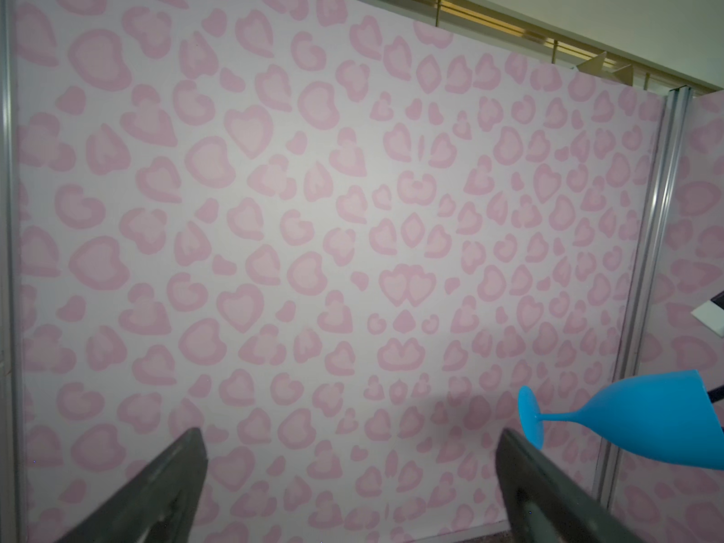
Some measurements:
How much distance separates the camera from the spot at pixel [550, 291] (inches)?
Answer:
27.7 inches
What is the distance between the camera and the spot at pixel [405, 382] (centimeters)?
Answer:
60.9 centimeters
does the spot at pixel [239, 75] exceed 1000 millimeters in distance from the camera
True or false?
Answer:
False
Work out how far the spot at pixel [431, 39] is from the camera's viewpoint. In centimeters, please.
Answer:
55.2 centimeters
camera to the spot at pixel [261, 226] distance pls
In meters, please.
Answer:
0.490 meters
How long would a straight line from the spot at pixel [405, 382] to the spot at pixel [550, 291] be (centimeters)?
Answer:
38.6 centimeters
